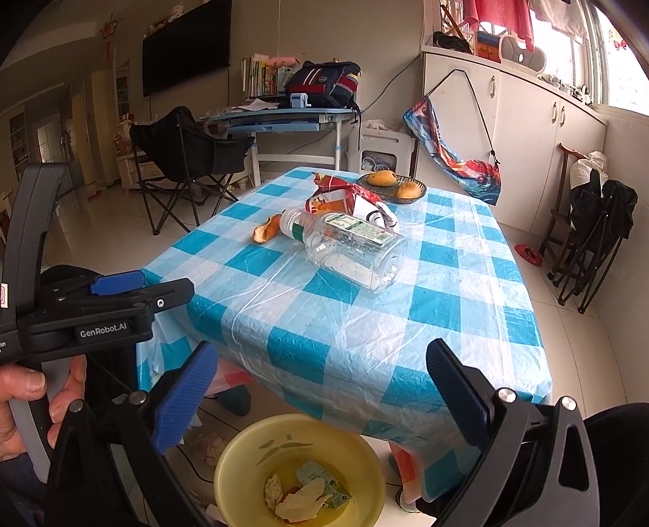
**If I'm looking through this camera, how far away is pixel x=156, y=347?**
That's 27.9 cm.

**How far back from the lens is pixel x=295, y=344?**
It's 20.3 cm away.

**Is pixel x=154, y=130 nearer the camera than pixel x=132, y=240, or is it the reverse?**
It's pixel x=154, y=130.

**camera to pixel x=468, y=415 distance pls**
Approximately 6.6 cm.

